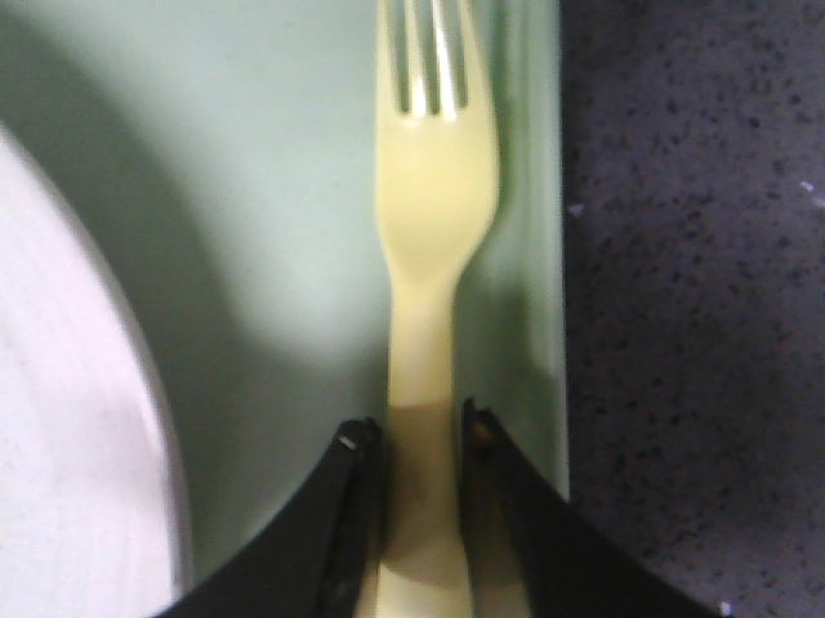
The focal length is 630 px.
Report the tray located at <297, 193>'s offset above or below the gripper's aim line in the gripper's own frame. Use cm. up: 4.4
What is the remaining forward travel for the fingers to reach the tray located at <297, 193> in cm? 3.2
Sideways distance, fingertips to the tray located at <297, 193> in cm? left: 2.6
